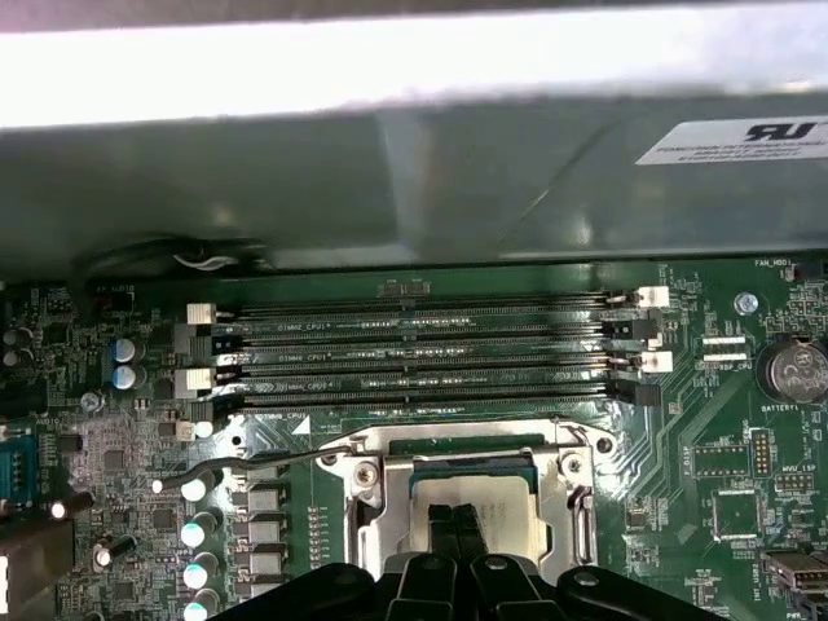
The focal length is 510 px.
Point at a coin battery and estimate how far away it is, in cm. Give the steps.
Location: (792, 369)
Edge pixels: (791, 337), (791, 403)
Size in pixels = 403 - 337 = 66 px
Real size ≈ 2.2 cm
Depth = focal length · real size / size in pixels = 510 · 2.2 / 66 = 17.0 cm
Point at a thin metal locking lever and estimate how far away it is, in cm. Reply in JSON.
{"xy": [247, 458], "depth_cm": 17.6}
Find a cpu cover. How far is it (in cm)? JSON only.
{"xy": [369, 497], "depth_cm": 17.1}
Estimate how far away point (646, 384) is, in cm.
15.9
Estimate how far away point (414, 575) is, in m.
0.105
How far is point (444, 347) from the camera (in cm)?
17.5
